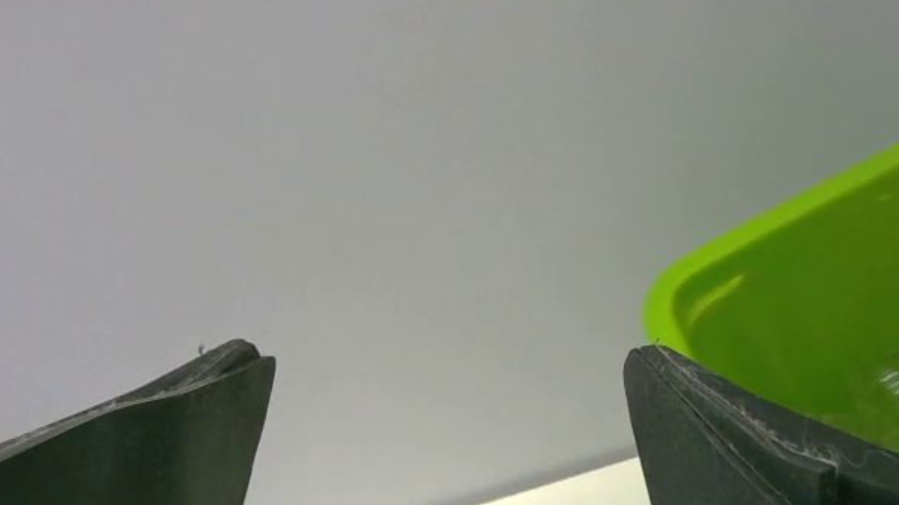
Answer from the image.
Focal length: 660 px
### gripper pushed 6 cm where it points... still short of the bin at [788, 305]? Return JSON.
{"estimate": true}

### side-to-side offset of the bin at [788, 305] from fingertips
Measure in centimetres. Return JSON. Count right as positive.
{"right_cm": 20.3}

